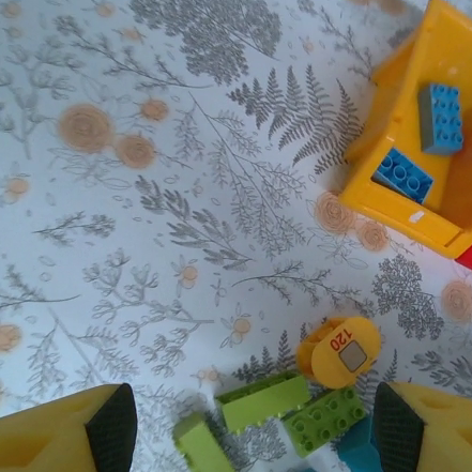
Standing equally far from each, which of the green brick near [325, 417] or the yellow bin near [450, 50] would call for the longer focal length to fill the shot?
the green brick
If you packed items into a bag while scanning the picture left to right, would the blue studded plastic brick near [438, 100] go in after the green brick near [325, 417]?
yes
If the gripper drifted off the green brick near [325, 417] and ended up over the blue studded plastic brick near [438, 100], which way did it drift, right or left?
right
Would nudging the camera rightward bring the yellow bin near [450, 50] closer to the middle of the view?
yes
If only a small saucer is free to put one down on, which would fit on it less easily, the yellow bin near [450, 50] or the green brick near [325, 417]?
the yellow bin
